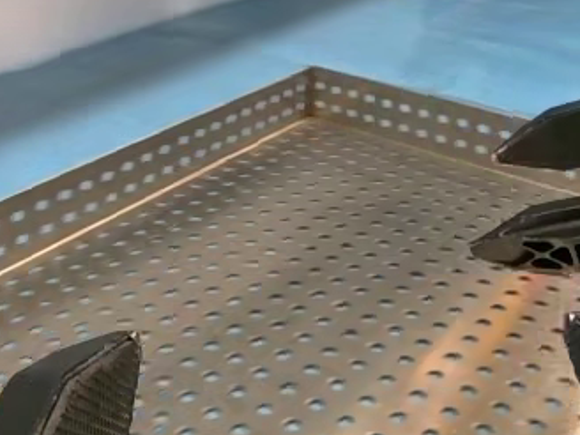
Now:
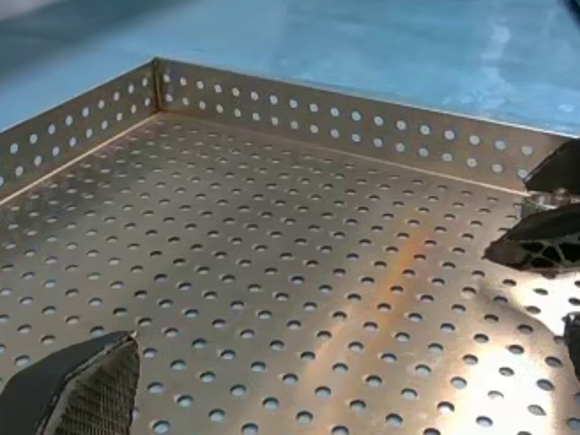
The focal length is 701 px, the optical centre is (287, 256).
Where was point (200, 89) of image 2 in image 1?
[352, 98]
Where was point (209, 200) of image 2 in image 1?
[355, 203]
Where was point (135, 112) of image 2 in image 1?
[288, 115]
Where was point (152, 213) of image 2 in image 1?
[304, 210]
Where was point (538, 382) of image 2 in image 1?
out of view
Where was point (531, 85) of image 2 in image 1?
out of view
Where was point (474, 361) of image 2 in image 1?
out of view
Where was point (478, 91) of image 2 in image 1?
out of view
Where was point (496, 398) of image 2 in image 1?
out of view
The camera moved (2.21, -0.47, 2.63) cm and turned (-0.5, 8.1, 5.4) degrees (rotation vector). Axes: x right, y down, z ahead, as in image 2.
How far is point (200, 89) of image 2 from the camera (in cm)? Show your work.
Match in image 1: (352, 98)
Lens distortion: small
With the camera's turn undone = (352, 98) rotated by (0.5, -8.1, -5.4) degrees = (237, 91)
Parallax in x = 237 - 200 = 37 px
Pixels from centre = 237 - 287 = -50 px
Depth = (focal length * move right - pixels from centre * move ahead) / parallax = (701 * 2.21 - (-50) * 2.63) / 37 = (1549.21 - (-131.5)) / 37 = 1680.71 / 37 = 45.4 cm
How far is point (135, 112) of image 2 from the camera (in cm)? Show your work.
Match in image 1: (288, 115)
Lens distortion: small
With the camera's turn undone = (288, 115) rotated by (0.5, -8.1, -5.4) degrees = (174, 112)
Parallax in x = 174 - 135 = 39 px
Pixels from centre = 174 - 287 = -113 px
Depth = (focal length * move right - pixels from centre * move ahead) / parallax = (701 * 2.21 - (-113) * 2.63) / 39 = (1549.21 - (-297.19)) / 39 = 1846.4 / 39 = 47.3 cm
